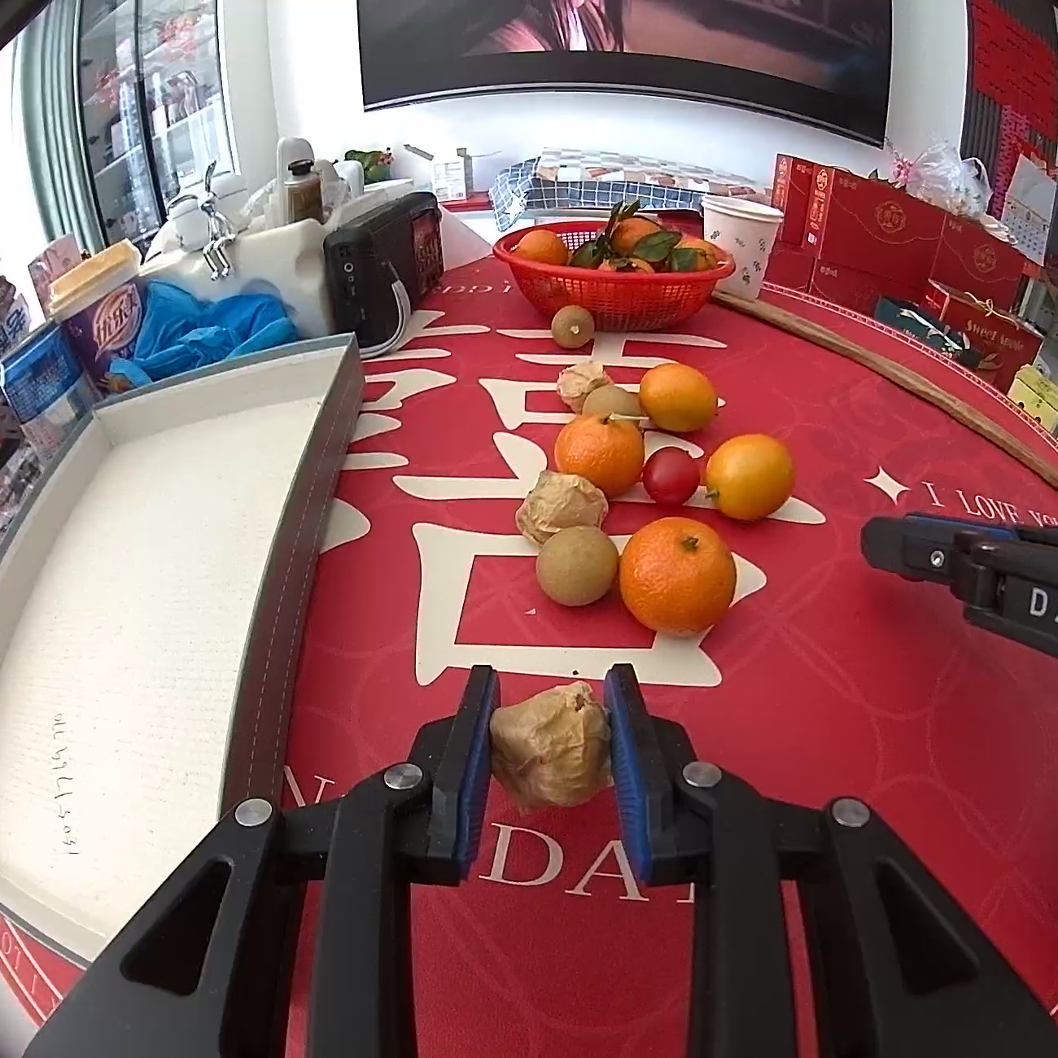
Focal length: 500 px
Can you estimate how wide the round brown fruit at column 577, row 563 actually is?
2.6 cm

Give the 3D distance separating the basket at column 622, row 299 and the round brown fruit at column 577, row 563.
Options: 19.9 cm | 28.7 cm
19.9 cm

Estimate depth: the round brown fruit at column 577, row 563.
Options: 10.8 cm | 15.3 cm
15.3 cm

